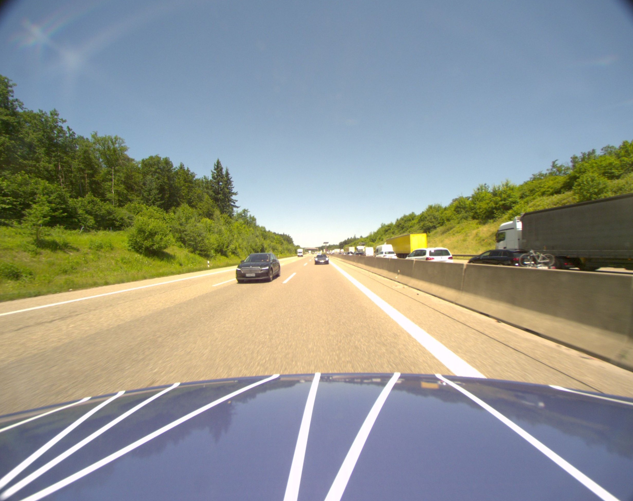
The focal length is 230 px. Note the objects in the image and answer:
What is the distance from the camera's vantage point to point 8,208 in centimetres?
2091

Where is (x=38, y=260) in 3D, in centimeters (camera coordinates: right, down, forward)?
(-1783, 64, 1515)

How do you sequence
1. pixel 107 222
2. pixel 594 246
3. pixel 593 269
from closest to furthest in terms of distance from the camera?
pixel 594 246 → pixel 593 269 → pixel 107 222

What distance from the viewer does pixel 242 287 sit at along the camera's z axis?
38.8 feet

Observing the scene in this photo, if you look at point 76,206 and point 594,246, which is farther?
point 76,206

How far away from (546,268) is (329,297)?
39.3 feet

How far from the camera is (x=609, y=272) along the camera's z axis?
13627mm

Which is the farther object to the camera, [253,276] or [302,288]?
[253,276]

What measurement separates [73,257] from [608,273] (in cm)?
3521

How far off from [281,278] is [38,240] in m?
17.2

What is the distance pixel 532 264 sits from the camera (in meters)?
12.8

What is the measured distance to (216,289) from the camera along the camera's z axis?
1169 cm

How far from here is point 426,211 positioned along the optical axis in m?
75.5

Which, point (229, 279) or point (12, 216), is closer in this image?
point (229, 279)

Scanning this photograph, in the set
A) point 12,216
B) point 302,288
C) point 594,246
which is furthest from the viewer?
point 12,216

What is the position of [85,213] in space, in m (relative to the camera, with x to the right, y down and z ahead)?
(-26.55, -4.19, 27.22)

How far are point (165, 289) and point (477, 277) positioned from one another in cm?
1349

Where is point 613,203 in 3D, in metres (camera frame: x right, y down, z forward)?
(14.67, -2.31, 11.53)

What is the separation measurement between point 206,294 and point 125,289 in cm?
619

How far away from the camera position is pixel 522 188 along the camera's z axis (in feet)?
150

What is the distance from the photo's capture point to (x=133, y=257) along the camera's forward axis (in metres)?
22.8

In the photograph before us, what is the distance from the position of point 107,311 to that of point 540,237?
2315 cm

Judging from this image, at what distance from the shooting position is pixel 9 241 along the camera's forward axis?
1560cm
